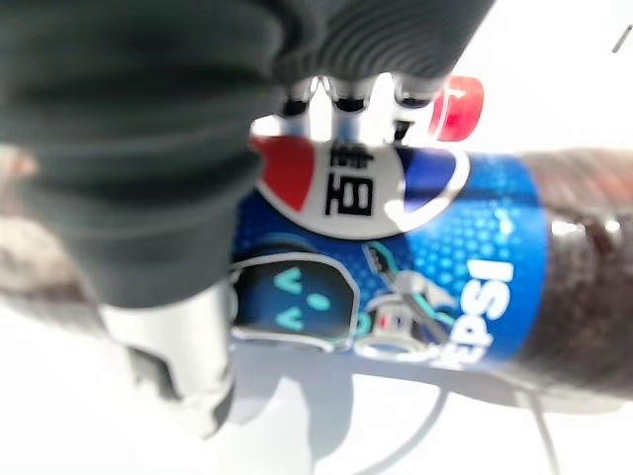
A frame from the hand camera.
**Question:** At what distance from the camera does the surface at (x=113, y=457) appear?
a: 9.6 centimetres b: 14.3 centimetres
**Answer:** b

**Question:** Report the depth value at the surface at (x=105, y=448).
a: 46.8 centimetres b: 14.4 centimetres c: 26.0 centimetres d: 84.4 centimetres
**Answer:** b

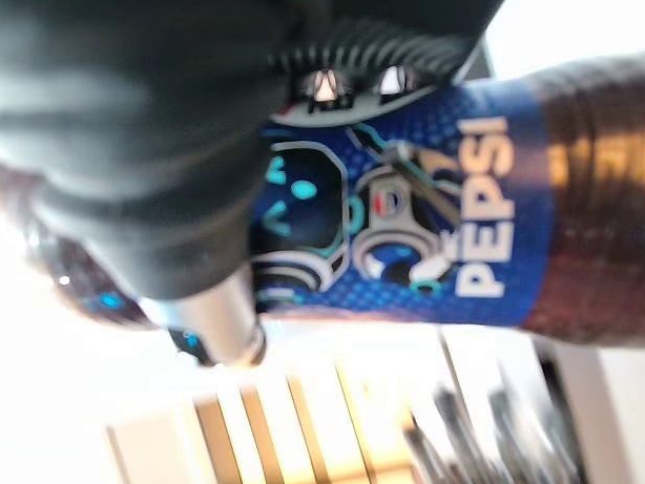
**Question:** At what distance from the camera does the surface at (x=170, y=306) appear?
a: 13.3 centimetres b: 6.6 centimetres
**Answer:** b

**Question:** Report the depth value at the surface at (x=393, y=45).
a: 6.8 centimetres b: 3.6 centimetres c: 1.9 centimetres d: 13.0 centimetres
**Answer:** a

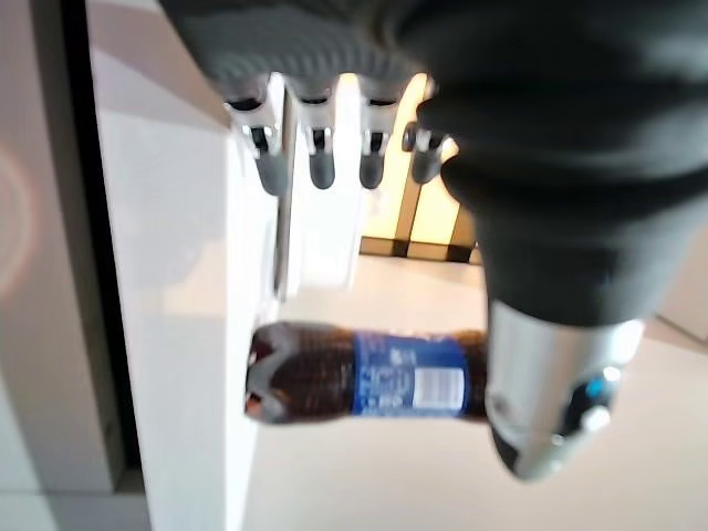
**Question:** At what distance from the camera does the surface at (x=581, y=372) appear?
a: 18.6 centimetres b: 8.4 centimetres c: 89.8 centimetres d: 40.8 centimetres
**Answer:** b

**Question:** Report the depth value at the surface at (x=560, y=436).
a: 9.8 centimetres b: 6.2 centimetres
**Answer:** a

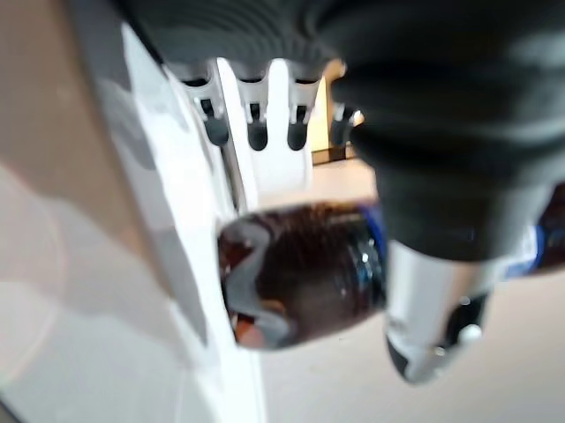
**Question:** At what distance from the camera does the surface at (x=479, y=191) appear?
a: 5.6 centimetres b: 18.8 centimetres c: 34.3 centimetres d: 10.2 centimetres
**Answer:** a

**Question:** Report the depth value at the surface at (x=280, y=321).
a: 2.0 centimetres b: 11.6 centimetres c: 3.7 centimetres d: 6.5 centimetres
**Answer:** b

